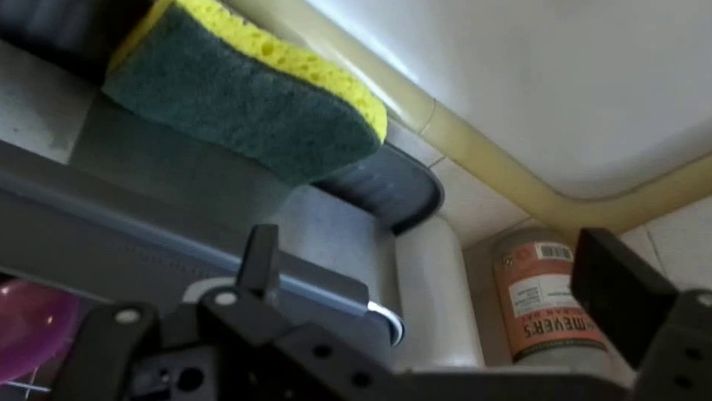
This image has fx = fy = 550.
1. Could you tell me how far apart the spot at (691, 95) and the spot at (33, 156) really are in m? Round it. Tell me briefly.
The distance is about 0.40 metres.
2. Is the spot at (691, 95) nearer to the camera than the spot at (99, 285), or the other way round? Tell me briefly.
Should be the spot at (99, 285).
3. Between the spot at (387, 95) and the spot at (695, 96), what's the distance in m? Round it. Tell me briefly.
They're about 0.22 metres apart.
